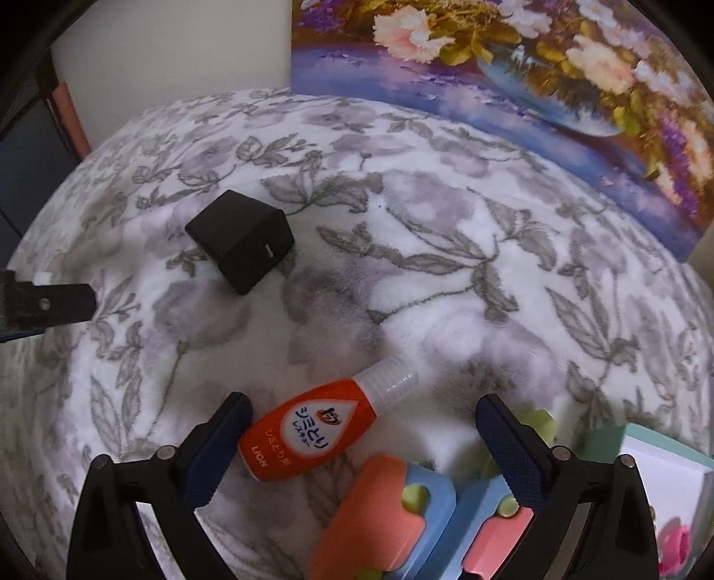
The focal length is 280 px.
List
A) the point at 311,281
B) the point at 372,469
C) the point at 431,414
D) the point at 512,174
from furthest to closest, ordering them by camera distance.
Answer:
the point at 512,174 > the point at 311,281 > the point at 431,414 > the point at 372,469

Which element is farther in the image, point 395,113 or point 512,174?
point 395,113

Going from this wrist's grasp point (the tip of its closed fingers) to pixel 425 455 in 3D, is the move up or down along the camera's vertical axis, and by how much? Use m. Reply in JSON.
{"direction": "down", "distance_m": 0.023}

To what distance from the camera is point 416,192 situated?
0.156 m

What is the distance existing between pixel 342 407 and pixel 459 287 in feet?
0.284

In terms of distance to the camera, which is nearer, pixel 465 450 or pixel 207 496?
pixel 207 496

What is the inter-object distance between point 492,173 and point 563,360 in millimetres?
155

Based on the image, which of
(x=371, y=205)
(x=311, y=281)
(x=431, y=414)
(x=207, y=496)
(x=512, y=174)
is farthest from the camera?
(x=512, y=174)

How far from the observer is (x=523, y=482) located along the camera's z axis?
0.206ft

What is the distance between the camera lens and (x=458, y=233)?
15.4 cm

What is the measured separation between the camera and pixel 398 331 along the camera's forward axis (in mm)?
127

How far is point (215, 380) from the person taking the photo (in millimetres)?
116

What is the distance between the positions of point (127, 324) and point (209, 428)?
113 millimetres

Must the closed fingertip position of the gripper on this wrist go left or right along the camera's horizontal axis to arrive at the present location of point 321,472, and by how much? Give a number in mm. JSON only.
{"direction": "left", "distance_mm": 18}

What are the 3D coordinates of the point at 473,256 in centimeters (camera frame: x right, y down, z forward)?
(6.5, -3.4, 14.8)

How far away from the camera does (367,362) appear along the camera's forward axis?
121mm

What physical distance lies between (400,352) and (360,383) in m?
0.030

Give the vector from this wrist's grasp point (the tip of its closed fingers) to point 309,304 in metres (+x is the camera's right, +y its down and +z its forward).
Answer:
(-0.027, -0.042, 0.004)

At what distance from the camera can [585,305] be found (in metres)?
0.135

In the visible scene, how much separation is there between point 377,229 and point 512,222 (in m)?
0.089

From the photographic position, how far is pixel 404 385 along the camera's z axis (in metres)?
0.105

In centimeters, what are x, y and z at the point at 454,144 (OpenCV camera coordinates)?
(8.4, -15.3, 20.4)

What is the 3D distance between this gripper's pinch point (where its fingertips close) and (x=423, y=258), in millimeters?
77

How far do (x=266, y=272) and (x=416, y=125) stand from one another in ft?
0.686

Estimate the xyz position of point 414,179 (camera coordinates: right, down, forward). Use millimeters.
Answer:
(34, -87, 159)

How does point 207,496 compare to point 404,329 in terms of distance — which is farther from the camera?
point 404,329

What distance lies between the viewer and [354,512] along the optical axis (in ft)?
0.251
